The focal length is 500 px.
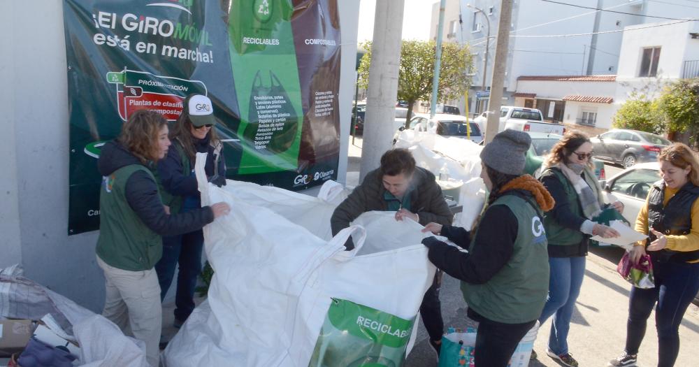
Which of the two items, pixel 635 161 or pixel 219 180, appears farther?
pixel 635 161

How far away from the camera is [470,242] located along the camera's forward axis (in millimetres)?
2594

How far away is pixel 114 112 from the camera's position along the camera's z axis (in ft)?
11.2

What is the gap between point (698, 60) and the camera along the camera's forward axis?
21.5m

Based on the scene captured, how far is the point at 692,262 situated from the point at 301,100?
3370 millimetres

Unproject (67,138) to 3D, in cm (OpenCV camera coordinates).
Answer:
(-180, -29, 322)

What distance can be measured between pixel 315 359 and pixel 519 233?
1084 millimetres

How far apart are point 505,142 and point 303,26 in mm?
2958

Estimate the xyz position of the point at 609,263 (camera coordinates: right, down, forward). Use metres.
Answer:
(3.42, 1.05, 6.62)

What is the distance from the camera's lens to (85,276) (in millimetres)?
3520

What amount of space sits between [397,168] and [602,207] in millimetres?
1609

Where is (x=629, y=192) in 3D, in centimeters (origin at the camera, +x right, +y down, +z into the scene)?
(401, 13, 723)

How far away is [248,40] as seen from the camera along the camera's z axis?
422cm

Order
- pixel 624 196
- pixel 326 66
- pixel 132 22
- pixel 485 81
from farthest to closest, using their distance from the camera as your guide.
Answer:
pixel 485 81 > pixel 624 196 > pixel 326 66 > pixel 132 22

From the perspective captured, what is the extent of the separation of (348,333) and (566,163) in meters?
1.98

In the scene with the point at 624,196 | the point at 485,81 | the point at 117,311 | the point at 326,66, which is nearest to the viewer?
the point at 117,311

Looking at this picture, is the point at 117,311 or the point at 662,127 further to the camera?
the point at 662,127

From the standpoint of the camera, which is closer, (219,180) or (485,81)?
(219,180)

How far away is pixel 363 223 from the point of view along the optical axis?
10.4 ft

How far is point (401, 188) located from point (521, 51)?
33692 millimetres

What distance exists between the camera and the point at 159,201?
2.52 m

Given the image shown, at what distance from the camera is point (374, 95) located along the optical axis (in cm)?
491

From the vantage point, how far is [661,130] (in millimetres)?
19078
